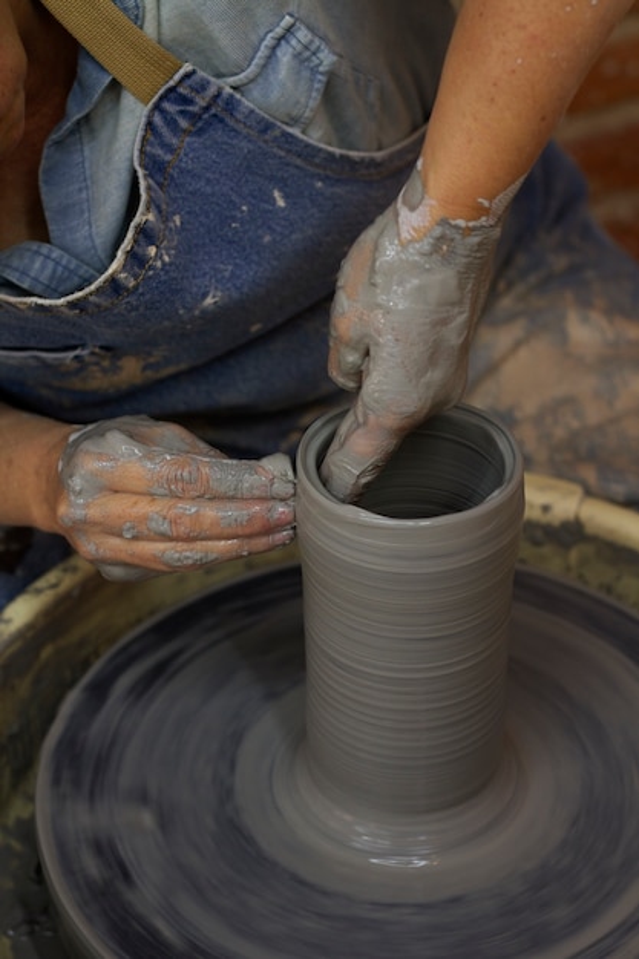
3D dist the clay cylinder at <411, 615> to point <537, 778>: 16 centimetres
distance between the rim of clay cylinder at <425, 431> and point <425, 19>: 30 centimetres
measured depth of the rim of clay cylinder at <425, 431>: 103 centimetres
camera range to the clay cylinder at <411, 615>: 95 centimetres
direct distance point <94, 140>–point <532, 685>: 39 centimetres
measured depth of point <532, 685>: 111 centimetres
